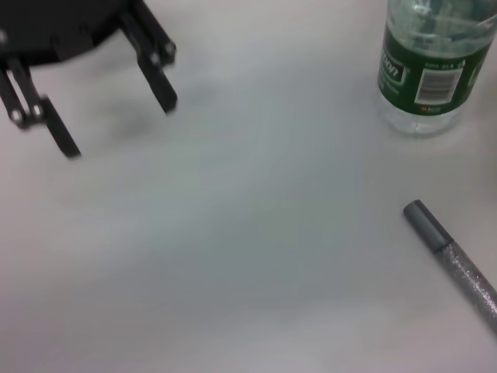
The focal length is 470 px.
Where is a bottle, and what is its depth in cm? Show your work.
Location: (431, 67)
Opposite edges: (378, 68), (481, 68)
Size in pixels = 481 - 378 = 103 px
Real size ≈ 5.8 cm
Distance = focal length × real size / size in pixels = 470 × 5.8 / 103 = 26.5 cm
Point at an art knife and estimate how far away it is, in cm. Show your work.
Location: (458, 265)
Opposite edges: (447, 274), (468, 257)
Size in pixels = √((468 - 447)² + (274 - 257)²) = 27 px
Real size ≈ 1.5 cm
Distance = focal length × real size / size in pixels = 470 × 1.5 / 27 = 26.1 cm
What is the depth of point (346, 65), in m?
0.353
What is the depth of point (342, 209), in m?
0.303
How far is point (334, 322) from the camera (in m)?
0.273
